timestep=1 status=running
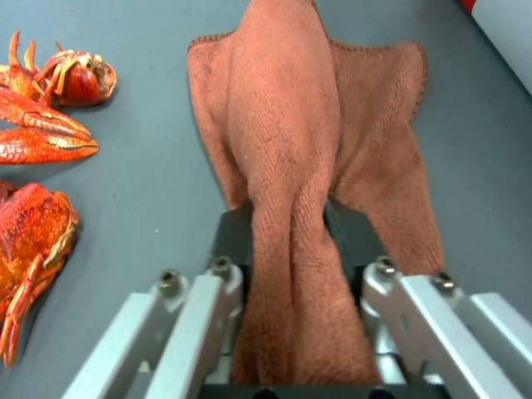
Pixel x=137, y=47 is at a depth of 0.210 metres.
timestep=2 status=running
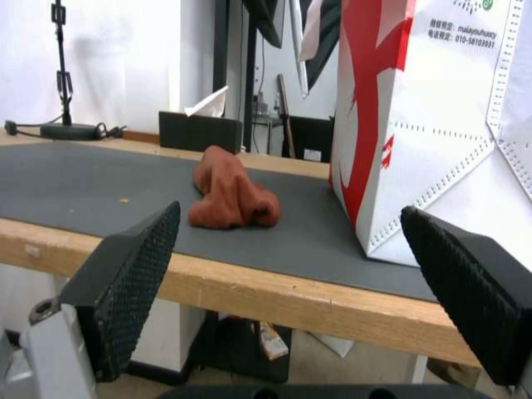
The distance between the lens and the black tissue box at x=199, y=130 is 0.790 metres.
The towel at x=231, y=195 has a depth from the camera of 0.309 metres.
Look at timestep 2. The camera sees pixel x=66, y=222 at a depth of 0.280 metres.
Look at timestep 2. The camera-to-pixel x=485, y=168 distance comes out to 0.245 metres.
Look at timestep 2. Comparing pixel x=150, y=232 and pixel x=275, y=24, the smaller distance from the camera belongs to pixel x=150, y=232.
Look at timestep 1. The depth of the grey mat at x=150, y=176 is 0.155 metres.
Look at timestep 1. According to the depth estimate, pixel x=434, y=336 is 0.062 metres from the camera.
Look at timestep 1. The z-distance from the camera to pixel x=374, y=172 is 0.128 metres.
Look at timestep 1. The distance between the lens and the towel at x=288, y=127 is 0.112 metres.
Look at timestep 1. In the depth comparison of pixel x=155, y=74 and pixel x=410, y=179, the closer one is pixel x=410, y=179.
